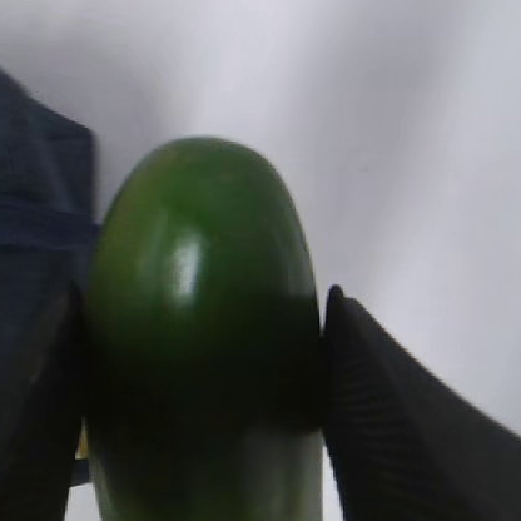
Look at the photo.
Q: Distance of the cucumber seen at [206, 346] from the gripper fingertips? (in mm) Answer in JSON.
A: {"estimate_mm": 19}
